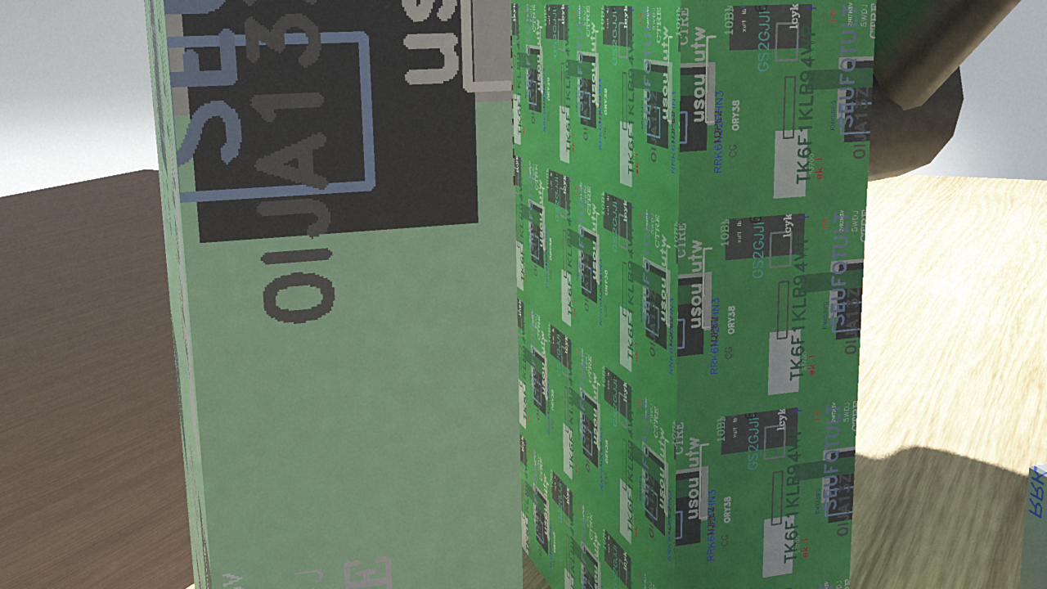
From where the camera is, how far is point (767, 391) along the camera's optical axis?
1.095 ft

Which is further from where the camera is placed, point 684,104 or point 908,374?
point 908,374

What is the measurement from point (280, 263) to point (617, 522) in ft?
0.68

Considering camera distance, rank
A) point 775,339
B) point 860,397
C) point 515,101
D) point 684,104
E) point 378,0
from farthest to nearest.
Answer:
point 860,397, point 515,101, point 775,339, point 684,104, point 378,0

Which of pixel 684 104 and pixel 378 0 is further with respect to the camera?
pixel 684 104

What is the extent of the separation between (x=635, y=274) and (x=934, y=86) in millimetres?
271

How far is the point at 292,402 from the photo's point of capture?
0.665ft

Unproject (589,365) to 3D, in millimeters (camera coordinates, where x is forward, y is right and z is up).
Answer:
(391, 20, -22)

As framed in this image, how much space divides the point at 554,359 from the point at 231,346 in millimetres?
235

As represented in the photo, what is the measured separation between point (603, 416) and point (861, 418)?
0.28 m

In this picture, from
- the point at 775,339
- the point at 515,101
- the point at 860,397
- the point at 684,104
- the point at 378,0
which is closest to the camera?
the point at 378,0

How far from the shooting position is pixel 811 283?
0.33 m

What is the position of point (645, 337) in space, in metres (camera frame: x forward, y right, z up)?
(0.343, 0.033, -0.012)

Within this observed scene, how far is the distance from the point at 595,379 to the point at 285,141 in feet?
0.68

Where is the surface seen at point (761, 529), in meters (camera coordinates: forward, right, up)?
(0.343, 0.065, -0.064)

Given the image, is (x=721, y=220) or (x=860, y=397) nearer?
(x=721, y=220)

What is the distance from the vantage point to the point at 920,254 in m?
1.00

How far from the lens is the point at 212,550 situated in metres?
0.20

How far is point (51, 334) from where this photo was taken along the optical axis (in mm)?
3337

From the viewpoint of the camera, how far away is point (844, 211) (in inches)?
12.94

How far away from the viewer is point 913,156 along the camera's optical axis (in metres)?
0.59

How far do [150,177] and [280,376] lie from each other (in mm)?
6249

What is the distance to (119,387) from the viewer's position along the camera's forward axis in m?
2.87
